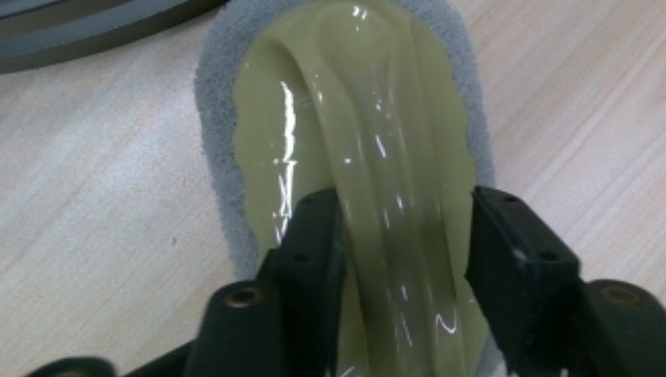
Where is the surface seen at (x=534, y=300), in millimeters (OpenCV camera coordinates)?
(33, 19, 70)

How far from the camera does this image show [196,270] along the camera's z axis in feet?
0.469

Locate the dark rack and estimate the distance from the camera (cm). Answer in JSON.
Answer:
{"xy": [86, 3], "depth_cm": 10.2}

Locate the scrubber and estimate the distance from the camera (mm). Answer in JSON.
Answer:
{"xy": [361, 135], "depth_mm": 92}

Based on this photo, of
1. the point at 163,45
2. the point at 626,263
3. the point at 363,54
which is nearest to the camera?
the point at 363,54

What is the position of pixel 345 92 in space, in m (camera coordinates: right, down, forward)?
(0.003, -0.020, 0.092)

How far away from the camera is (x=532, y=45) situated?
146mm

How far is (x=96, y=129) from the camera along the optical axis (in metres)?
0.135

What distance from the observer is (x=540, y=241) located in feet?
0.246

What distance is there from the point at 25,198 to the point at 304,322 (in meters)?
0.106

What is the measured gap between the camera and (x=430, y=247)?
9.4 cm

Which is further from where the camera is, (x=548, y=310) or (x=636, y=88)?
(x=636, y=88)

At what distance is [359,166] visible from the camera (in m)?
0.092

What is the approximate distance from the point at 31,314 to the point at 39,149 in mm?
50

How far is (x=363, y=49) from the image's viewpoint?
0.305 feet

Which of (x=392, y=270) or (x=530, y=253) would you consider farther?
(x=392, y=270)

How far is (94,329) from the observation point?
14.2 cm

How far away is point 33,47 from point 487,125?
13.1cm
